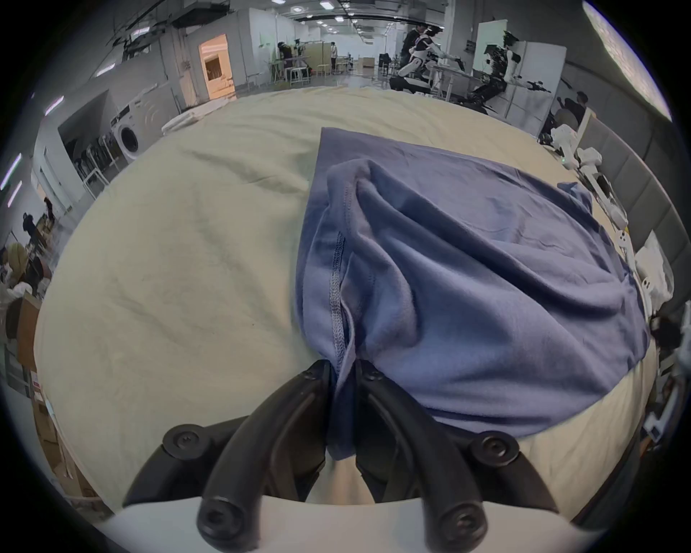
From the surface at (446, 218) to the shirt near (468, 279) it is 48 mm.
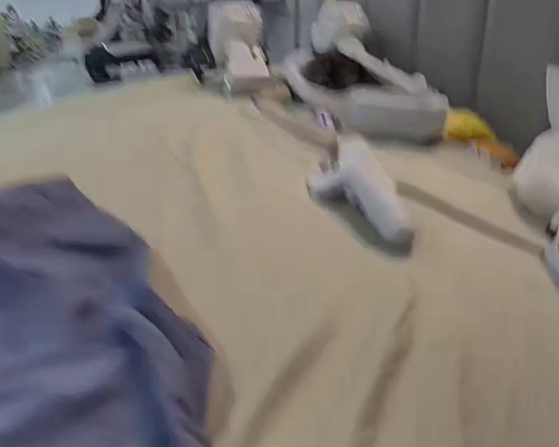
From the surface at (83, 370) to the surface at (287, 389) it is 107 mm.
